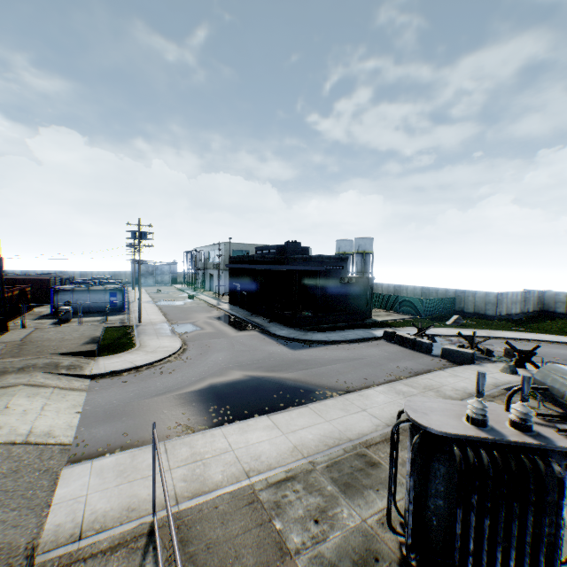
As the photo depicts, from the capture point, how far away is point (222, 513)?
6652 mm

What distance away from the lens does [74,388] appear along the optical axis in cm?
1305

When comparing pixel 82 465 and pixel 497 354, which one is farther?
pixel 497 354

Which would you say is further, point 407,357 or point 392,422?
point 407,357

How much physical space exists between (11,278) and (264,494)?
4447 cm

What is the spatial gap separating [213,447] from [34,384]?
9300 mm

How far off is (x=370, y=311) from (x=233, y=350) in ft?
63.1

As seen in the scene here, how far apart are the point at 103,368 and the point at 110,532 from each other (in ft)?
37.1

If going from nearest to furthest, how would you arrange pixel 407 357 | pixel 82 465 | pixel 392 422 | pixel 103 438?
pixel 82 465 → pixel 103 438 → pixel 392 422 → pixel 407 357

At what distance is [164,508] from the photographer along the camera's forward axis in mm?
6754

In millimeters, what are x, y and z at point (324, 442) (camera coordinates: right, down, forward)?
(1373, 5298, 9445)

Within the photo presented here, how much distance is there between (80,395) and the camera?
41.2ft

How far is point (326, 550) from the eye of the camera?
19.2ft

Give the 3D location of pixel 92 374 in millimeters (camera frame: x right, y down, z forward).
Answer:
(-9870, 4695, 14656)

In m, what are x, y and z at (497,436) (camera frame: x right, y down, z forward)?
(3.74, 2.67, 4.95)

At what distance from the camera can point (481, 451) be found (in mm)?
4793

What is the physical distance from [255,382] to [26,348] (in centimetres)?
1423

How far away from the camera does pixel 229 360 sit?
18.0 m

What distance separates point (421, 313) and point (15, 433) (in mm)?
36478

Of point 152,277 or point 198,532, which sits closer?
point 198,532

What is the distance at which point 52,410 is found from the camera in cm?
1084

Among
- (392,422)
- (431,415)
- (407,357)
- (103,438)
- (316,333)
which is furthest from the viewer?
(316,333)

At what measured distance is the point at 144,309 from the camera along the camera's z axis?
35.4 meters
